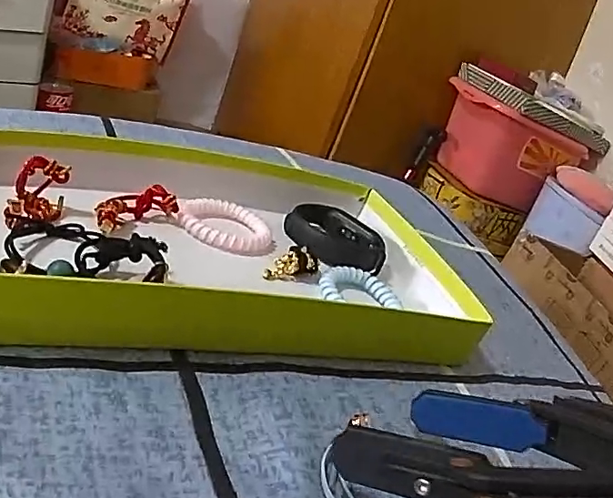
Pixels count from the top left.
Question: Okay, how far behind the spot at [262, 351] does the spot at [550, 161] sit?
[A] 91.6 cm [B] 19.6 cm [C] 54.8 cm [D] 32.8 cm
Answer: [A]

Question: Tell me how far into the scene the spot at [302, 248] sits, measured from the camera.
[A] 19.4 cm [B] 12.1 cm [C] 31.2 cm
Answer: [C]

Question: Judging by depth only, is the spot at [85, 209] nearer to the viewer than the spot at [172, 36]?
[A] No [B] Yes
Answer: [B]

